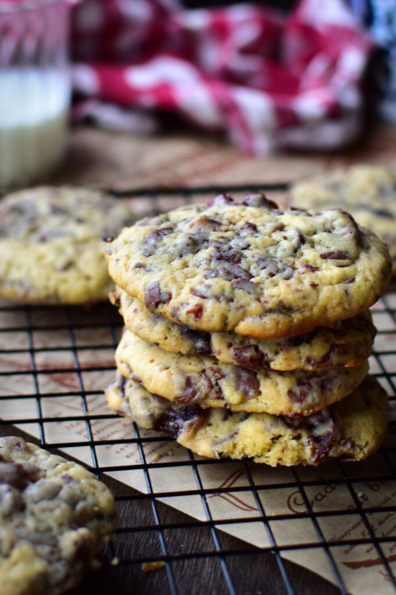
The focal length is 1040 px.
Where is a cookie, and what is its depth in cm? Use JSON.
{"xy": [250, 268], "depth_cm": 32.2}
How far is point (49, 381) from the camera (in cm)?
38.5
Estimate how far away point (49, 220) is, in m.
0.437
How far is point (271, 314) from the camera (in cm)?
30.7
